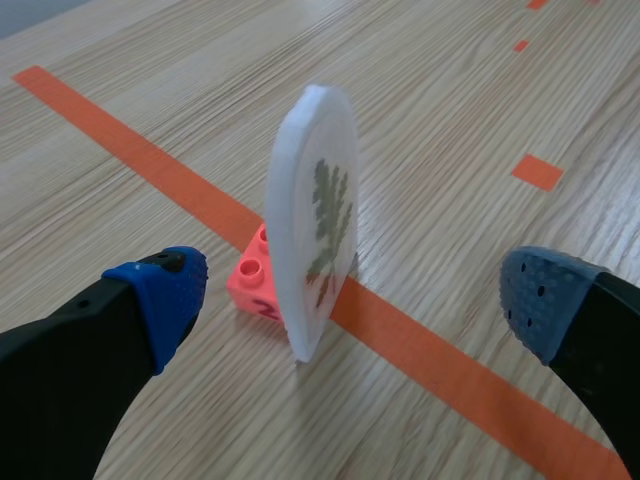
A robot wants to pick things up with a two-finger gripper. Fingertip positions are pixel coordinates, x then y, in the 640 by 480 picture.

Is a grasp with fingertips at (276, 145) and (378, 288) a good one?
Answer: Yes

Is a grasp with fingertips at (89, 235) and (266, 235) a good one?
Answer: No

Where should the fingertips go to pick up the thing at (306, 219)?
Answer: [[236, 182], [404, 220]]

